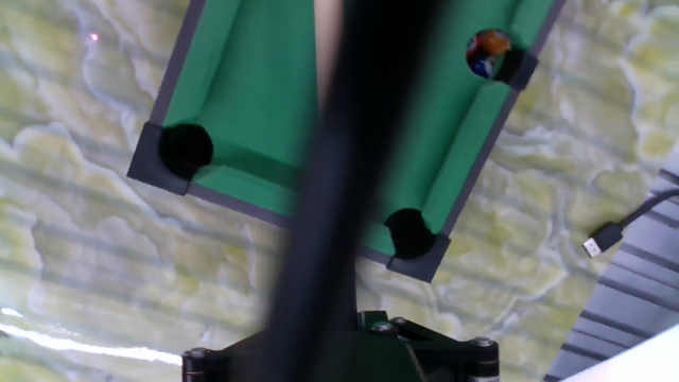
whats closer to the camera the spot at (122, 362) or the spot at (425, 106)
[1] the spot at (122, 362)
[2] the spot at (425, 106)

2

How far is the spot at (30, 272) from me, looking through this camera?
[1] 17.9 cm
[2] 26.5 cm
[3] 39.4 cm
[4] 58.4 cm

3

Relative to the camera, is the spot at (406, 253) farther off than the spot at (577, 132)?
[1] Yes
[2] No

2

